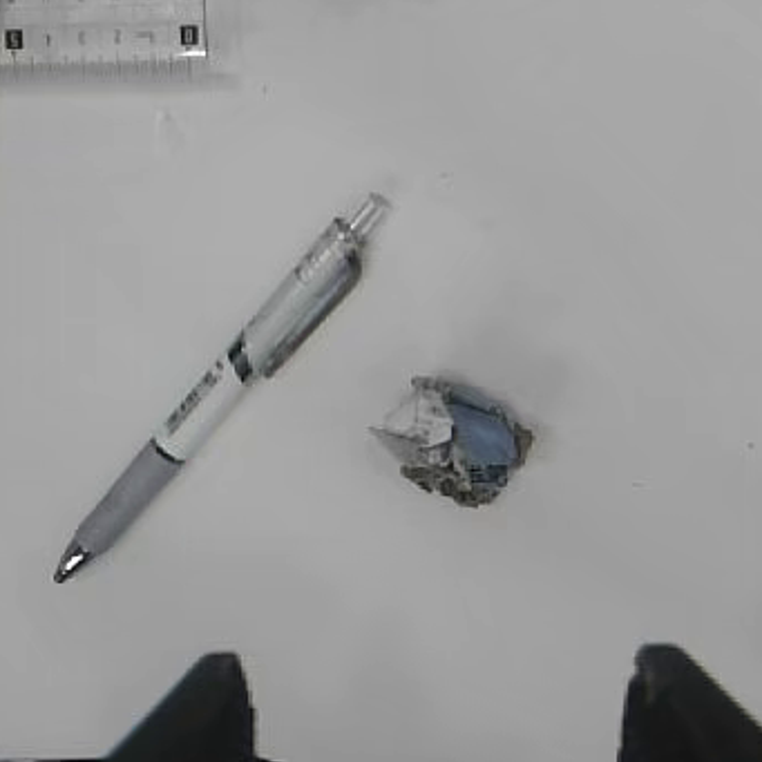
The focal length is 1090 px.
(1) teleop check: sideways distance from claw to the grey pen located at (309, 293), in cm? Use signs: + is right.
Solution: -2.9
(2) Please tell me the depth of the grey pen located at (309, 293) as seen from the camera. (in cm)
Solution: 30.3
